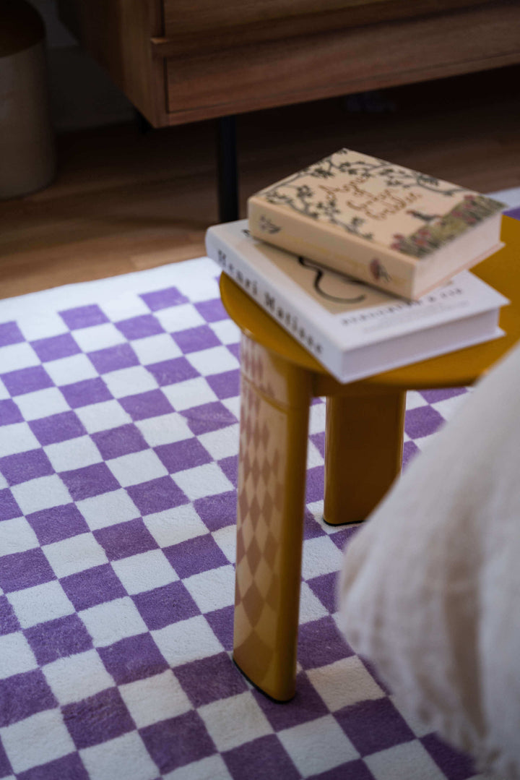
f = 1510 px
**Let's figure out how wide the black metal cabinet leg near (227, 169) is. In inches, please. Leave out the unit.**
1.3

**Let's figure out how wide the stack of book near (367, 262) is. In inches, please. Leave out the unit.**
8.0

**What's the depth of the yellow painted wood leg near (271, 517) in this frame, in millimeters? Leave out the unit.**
1476

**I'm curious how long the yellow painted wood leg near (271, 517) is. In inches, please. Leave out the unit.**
13.1

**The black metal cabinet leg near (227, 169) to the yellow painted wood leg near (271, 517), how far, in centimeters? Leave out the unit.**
114.8

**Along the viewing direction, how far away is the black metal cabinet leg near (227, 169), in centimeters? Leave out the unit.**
251.1

